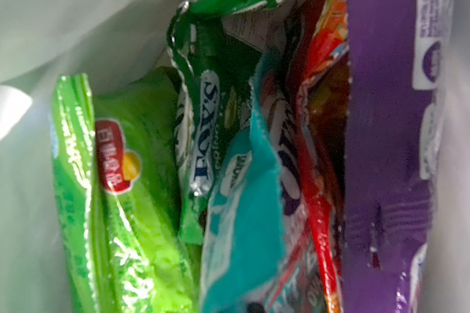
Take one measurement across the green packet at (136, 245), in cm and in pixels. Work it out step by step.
Real size ≈ 3.5 cm
Edge pixels: (66, 255), (180, 240)
Size in the image = sqrt((180 - 66)^2 + (255 - 240)^2) = 115 px
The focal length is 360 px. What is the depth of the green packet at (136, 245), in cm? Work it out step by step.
Distance = focal length * real size / size in the image = 360 * 3.5 / 115 = 11.0 cm
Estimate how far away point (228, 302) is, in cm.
7.8
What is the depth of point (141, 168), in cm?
10.9
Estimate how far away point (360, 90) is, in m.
0.101
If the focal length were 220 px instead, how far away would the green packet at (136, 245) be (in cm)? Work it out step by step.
Distance = focal length * real size / size in the image = 220 * 3.5 / 115 = 6.7 cm
